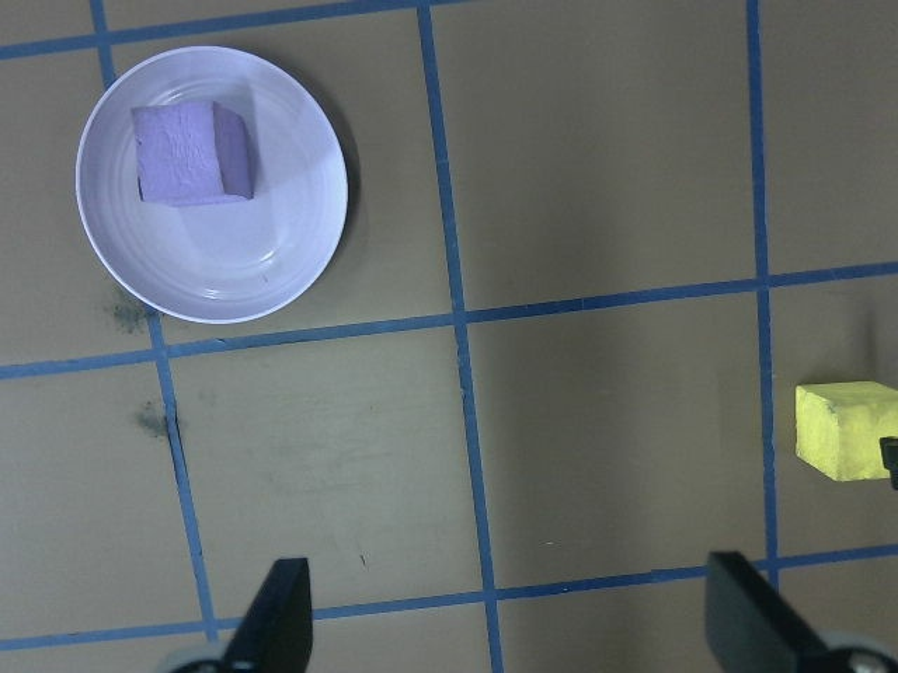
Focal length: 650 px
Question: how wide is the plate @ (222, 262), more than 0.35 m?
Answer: No

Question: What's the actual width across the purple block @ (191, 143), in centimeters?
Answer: 7.4 cm

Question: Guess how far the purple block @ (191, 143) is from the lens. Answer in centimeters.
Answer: 42.9 cm

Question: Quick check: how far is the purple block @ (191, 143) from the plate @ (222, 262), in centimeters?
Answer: 10.1 cm

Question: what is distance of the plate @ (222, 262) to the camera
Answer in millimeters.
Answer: 501 mm

